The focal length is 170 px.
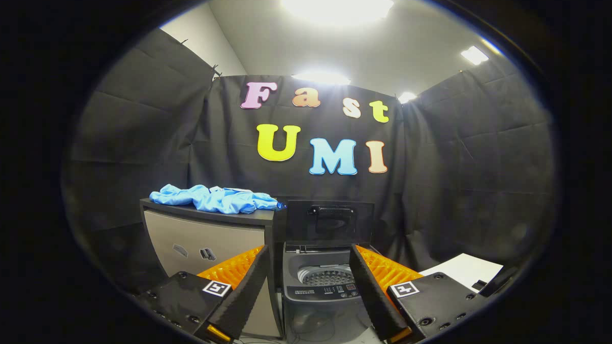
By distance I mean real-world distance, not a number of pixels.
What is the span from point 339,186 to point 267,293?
95.3cm

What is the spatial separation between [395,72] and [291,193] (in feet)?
8.154

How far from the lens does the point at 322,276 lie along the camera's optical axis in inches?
18.80

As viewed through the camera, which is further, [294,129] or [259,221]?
[294,129]

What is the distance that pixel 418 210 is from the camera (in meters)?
1.018

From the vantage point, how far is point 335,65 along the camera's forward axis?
78.57 inches

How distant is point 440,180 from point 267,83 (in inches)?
63.21

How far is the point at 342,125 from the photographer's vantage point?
1.247 meters

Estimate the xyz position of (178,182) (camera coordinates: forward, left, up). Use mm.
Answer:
(826, 812, -61)

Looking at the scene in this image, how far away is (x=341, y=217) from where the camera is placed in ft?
1.943

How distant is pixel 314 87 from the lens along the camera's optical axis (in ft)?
4.202

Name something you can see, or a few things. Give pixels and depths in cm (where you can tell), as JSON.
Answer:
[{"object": "washing machine", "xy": [323, 298], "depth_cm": 29.2}, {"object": "perforated drum", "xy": [327, 275], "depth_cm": 48.0}, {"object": "white sheet", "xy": [465, 269]}, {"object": "dark-topped cabinet", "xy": [203, 242], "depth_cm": 29.1}, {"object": "clothes", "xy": [217, 198], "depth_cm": 38.4}]

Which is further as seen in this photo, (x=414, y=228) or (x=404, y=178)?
(x=404, y=178)

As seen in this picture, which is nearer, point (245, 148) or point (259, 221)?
point (259, 221)

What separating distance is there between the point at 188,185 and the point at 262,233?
0.901m

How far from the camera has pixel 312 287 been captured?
1.109 ft

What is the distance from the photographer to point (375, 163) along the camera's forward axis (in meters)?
1.232

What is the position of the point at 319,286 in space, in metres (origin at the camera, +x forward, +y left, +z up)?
(0.340, -0.030, -0.350)
